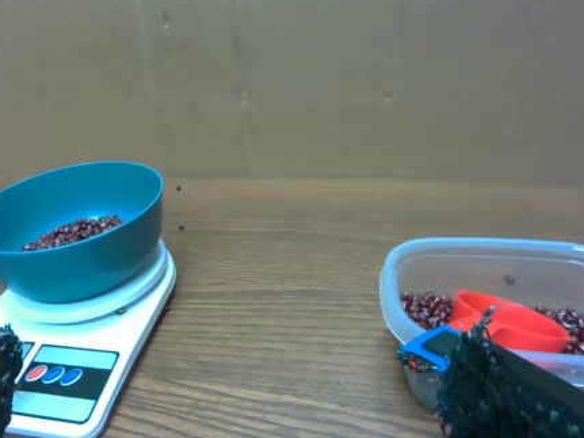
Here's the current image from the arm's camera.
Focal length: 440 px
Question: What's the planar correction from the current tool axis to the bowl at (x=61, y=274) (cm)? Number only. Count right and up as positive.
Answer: [-13.1, -11.8]

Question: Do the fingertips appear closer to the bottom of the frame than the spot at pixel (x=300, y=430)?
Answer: no

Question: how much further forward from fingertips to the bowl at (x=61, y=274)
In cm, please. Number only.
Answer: 19.6

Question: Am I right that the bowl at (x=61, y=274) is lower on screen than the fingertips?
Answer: no

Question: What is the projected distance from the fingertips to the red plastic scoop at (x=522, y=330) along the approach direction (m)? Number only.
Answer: 0.135

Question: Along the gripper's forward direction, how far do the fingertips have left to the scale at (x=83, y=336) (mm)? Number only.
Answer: 190

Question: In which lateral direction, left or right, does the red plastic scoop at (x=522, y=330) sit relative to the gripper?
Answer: right

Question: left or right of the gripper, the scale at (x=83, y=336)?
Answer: left

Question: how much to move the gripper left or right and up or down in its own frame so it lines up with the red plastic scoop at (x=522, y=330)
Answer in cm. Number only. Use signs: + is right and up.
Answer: [17.1, -11.5]

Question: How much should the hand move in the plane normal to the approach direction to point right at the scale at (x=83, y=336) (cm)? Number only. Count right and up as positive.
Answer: [-12.1, -17.3]

